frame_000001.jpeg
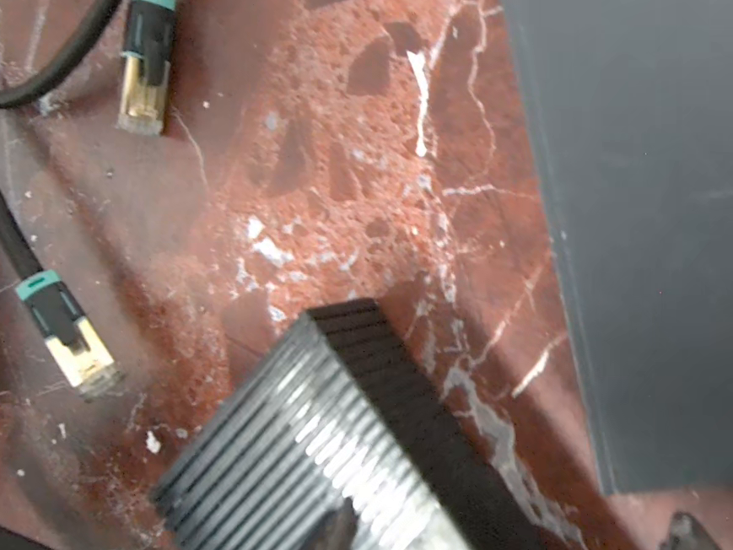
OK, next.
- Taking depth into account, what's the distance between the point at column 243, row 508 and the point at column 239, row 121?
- 103mm
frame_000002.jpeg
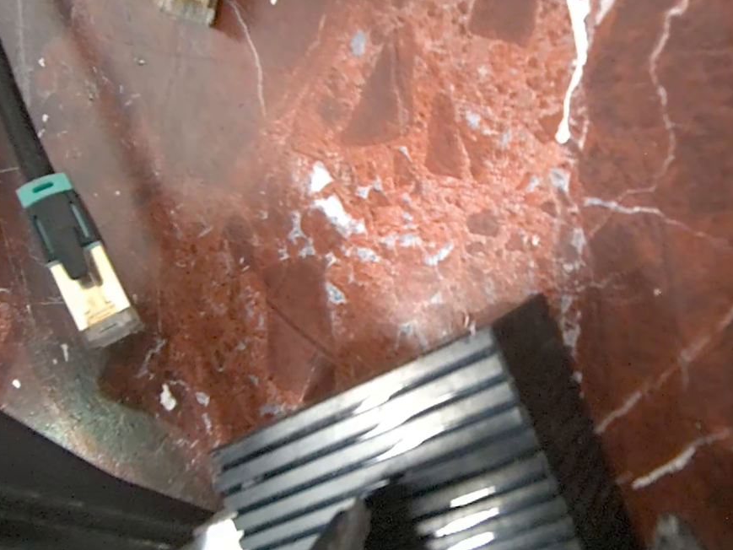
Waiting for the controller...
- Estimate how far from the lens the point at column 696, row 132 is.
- 90mm
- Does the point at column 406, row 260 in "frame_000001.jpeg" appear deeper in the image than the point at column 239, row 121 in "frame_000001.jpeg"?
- no
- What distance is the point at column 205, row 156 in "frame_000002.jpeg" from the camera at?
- 158mm
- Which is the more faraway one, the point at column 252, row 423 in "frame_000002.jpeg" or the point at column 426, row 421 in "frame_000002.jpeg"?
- the point at column 252, row 423 in "frame_000002.jpeg"
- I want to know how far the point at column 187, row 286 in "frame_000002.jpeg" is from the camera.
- 165mm
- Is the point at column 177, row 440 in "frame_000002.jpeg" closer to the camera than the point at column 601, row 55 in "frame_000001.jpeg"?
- no
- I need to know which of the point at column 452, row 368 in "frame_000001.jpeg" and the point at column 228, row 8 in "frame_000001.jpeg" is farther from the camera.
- the point at column 228, row 8 in "frame_000001.jpeg"
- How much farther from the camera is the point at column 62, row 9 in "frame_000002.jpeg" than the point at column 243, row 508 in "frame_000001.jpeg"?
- 36mm
